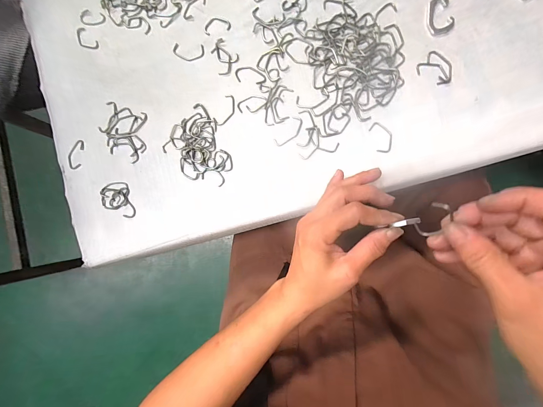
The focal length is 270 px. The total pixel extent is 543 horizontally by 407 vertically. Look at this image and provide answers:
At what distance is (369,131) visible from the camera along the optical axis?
0.308 metres

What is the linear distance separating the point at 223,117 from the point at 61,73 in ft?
0.753

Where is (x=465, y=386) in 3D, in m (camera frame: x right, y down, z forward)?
(0.219, 0.207, 0.310)

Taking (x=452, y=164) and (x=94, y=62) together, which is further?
(x=94, y=62)

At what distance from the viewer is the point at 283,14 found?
1.056ft

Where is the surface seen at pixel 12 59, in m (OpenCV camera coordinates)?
(-0.430, -0.239, 0.455)

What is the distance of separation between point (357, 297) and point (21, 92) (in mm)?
651

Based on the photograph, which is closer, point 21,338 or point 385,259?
point 385,259

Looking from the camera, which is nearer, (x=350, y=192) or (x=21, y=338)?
(x=350, y=192)

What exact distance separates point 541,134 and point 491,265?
0.213 metres

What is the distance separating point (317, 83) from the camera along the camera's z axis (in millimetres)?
316

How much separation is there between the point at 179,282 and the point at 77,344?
0.600 metres

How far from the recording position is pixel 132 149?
0.345 meters

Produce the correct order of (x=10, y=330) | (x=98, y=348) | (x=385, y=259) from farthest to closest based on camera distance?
1. (x=98, y=348)
2. (x=10, y=330)
3. (x=385, y=259)

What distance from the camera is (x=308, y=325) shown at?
36.7cm

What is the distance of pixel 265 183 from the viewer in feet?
1.057

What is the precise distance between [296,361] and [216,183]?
9.11 inches

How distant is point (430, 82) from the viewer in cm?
29.9

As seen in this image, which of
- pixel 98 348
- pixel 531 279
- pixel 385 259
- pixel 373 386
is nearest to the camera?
pixel 531 279

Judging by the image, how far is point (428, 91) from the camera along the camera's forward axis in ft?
0.982

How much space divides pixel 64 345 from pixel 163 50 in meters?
1.469

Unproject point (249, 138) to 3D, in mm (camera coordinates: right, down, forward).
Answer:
(-27, -78, 326)

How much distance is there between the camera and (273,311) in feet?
0.850
